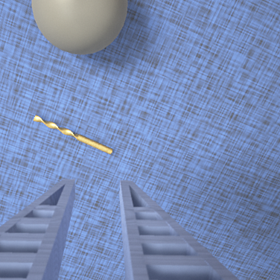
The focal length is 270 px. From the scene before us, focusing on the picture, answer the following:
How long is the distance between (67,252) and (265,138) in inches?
7.59

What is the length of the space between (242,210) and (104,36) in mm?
186

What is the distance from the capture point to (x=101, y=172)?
21.7 centimetres

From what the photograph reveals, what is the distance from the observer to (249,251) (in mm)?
257

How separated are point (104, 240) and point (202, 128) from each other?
0.127 m

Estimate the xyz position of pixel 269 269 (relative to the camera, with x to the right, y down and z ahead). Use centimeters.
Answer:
(11.6, 11.8, 26.5)

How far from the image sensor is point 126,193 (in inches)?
3.63

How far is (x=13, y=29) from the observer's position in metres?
0.178

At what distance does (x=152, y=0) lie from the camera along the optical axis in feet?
0.607

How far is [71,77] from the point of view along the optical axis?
7.58 inches

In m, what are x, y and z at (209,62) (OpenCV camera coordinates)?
(0.050, -0.057, 0.203)

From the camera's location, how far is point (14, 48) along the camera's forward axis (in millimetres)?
181

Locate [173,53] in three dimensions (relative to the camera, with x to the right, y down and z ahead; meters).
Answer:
(0.024, -0.063, 0.198)

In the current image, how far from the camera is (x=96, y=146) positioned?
0.672 feet

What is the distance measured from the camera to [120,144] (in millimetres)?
212
